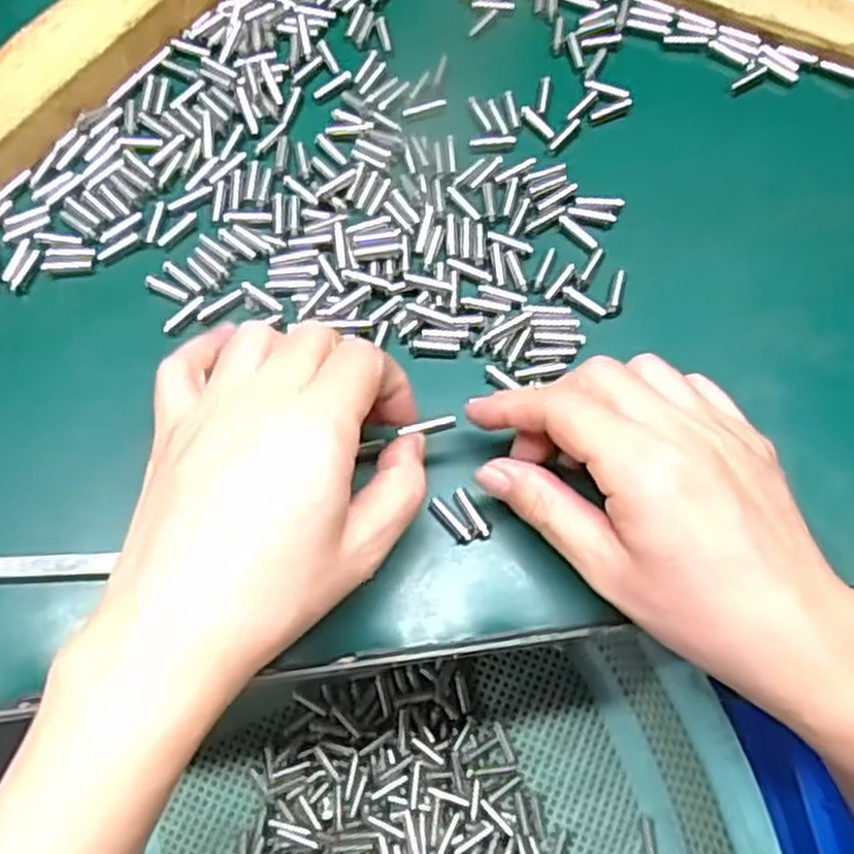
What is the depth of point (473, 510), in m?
0.31
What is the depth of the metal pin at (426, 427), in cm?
29.4
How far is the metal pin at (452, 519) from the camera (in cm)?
31.1
